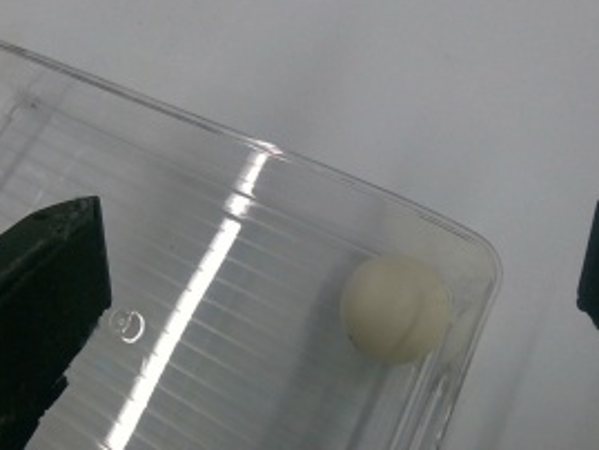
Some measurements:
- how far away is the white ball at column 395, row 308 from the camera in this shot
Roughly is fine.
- 19 centimeters
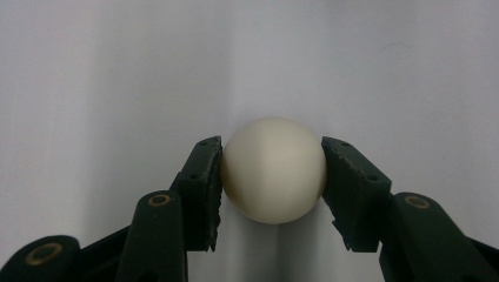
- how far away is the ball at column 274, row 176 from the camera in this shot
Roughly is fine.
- 7 centimeters
